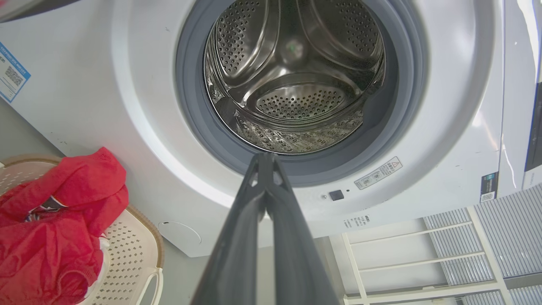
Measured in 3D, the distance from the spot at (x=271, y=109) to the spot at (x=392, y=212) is 49 cm.
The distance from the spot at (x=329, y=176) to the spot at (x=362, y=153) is 7 cm.
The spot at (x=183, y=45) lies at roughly 27 cm from the camera.
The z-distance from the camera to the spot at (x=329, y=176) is 37 cm.
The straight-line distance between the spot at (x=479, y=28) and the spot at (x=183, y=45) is 35 cm.
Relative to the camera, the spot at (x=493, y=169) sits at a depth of 31 cm.
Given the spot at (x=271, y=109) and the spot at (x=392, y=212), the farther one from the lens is the spot at (x=271, y=109).
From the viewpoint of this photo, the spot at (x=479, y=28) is 22 cm away.
